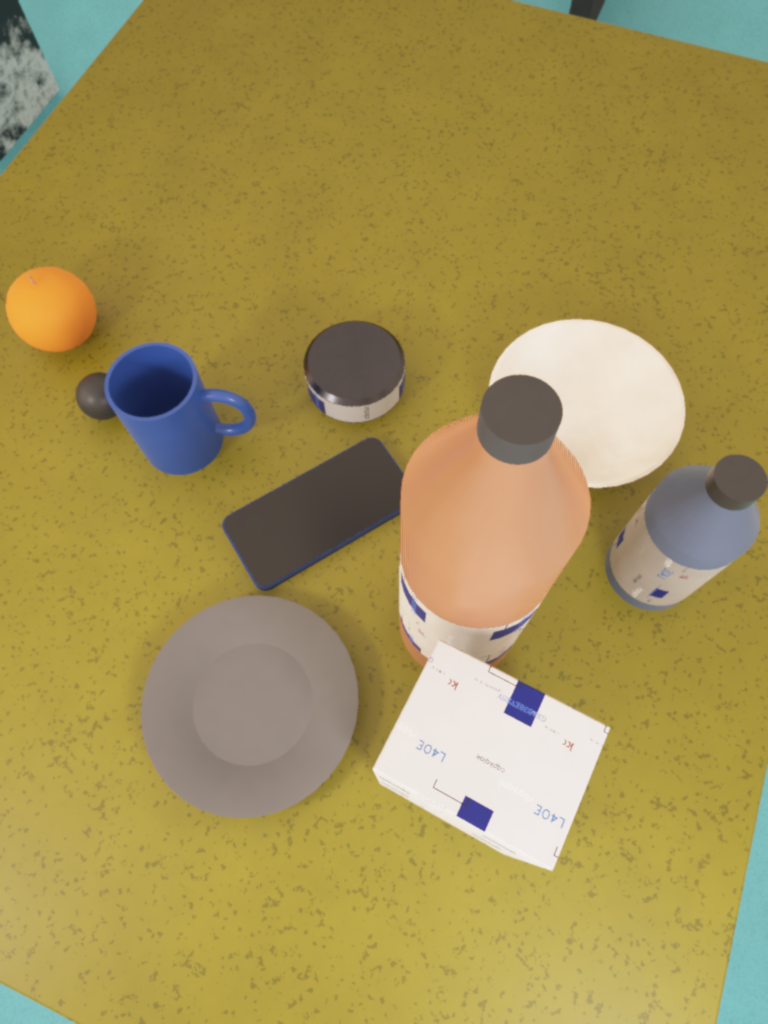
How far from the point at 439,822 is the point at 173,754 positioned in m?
0.19

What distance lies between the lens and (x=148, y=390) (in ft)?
1.94

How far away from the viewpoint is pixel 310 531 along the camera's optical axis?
0.57 meters

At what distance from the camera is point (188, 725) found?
52.1 centimetres

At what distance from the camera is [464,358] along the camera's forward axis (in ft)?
2.12

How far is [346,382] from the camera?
0.60m

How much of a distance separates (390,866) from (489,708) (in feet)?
0.64

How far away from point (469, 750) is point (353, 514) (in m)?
0.26

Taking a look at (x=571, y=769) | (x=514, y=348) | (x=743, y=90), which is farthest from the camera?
(x=743, y=90)

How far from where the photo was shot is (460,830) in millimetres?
497

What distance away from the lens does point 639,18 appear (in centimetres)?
176.2

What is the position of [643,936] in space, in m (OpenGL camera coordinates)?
(0.168, -0.275, -0.471)

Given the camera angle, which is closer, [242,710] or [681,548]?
[681,548]

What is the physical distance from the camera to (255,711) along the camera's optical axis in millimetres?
526

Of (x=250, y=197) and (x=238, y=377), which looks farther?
(x=250, y=197)

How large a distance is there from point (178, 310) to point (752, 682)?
571 mm

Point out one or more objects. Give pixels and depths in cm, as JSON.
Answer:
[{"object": "phone", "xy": [316, 513], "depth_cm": 58.1}, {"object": "can", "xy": [355, 371], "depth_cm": 60.0}]

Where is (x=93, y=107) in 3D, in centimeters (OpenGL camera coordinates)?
(-30.9, 43.1, -77.6)
